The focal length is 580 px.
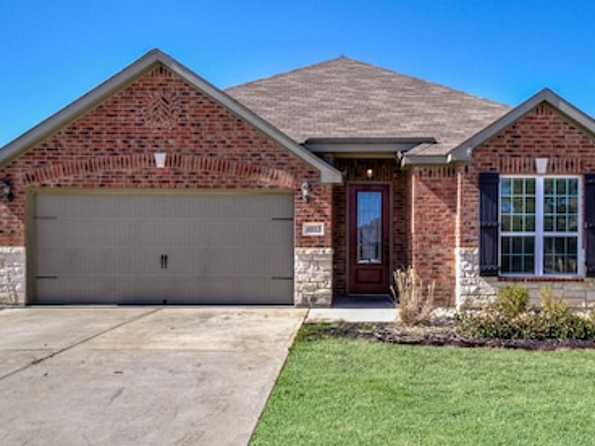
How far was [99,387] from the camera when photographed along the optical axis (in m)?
6.43

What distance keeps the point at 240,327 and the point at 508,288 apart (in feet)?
15.3

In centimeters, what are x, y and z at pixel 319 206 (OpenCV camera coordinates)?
(45, -34, 1144)

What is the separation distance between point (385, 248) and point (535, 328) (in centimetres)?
496

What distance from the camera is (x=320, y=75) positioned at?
16.2m

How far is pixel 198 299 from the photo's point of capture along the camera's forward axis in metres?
12.0

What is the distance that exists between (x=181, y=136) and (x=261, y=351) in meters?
5.44

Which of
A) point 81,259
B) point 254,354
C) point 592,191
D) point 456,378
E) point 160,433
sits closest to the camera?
point 160,433

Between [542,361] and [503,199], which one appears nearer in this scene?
[542,361]

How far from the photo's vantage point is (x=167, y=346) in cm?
822

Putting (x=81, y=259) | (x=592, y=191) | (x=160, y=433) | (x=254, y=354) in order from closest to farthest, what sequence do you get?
(x=160, y=433) < (x=254, y=354) < (x=592, y=191) < (x=81, y=259)

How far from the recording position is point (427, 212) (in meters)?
11.2

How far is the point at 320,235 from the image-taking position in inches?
450

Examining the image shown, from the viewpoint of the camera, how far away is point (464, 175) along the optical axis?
1059 centimetres

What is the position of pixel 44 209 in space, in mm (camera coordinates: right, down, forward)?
(-5056, -295, 12198)

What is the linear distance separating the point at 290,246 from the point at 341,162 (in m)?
2.40

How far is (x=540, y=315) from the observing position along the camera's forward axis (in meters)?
8.83

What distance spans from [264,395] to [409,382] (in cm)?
158

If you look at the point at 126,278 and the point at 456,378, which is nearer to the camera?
the point at 456,378

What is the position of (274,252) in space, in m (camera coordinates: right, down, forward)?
(-0.45, 0.59, 11.81)

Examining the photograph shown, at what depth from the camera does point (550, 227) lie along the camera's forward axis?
415 inches

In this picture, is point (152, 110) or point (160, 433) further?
point (152, 110)

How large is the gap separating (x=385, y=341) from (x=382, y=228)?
198 inches
